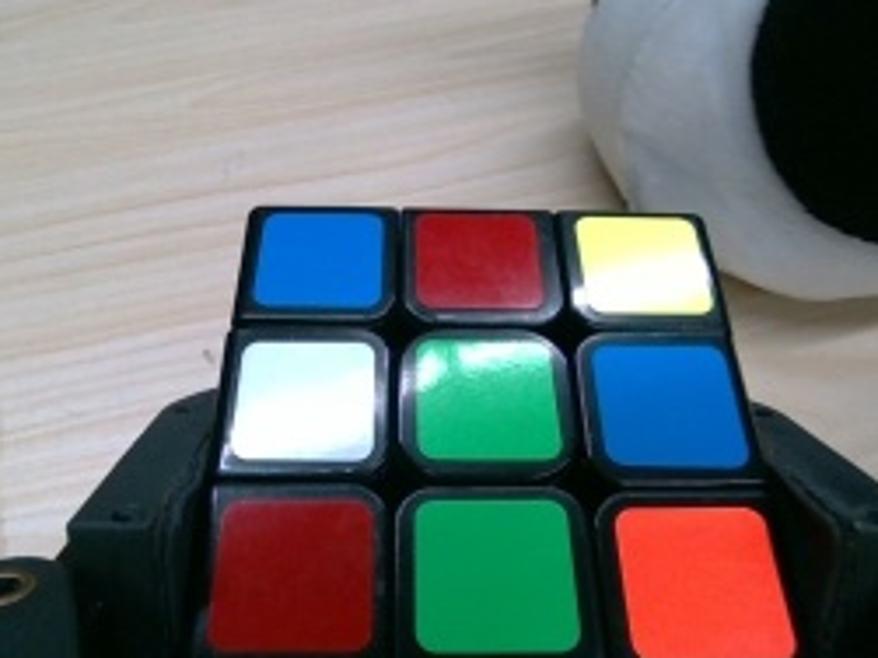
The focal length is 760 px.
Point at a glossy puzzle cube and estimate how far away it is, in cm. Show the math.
Pixel: (498, 589)
Opposite edges: (211, 484), (764, 484)
Size in the image = 764 - 211 = 553 px
Real size ≈ 5.0 cm
Depth = focal length × real size / size in the image = 760 × 5.0 / 553 = 6.9 cm
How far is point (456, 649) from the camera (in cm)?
6.2
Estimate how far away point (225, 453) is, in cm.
7.0
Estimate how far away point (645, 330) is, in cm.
7.6
